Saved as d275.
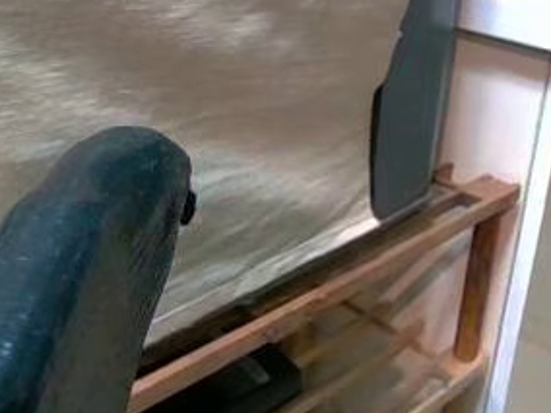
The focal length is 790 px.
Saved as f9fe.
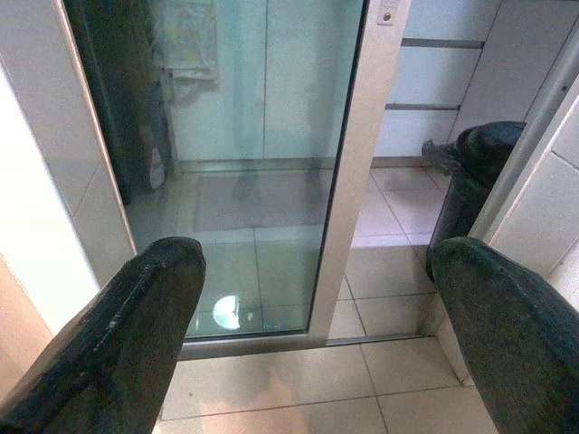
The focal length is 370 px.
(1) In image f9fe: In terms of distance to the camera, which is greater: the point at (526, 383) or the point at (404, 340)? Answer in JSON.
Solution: {"estimate": "point at (404, 340)"}
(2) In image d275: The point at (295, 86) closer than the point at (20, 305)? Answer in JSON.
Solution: {"estimate": false}
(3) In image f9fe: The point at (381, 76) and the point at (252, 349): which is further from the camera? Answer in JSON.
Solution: {"estimate": "point at (252, 349)"}
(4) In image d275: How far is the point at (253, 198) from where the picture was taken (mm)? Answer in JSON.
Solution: {"estimate_mm": 447}
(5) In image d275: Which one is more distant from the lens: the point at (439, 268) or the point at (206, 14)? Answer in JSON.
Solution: {"estimate": "point at (439, 268)"}
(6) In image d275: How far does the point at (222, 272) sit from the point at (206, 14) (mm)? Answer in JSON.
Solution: {"estimate_mm": 152}
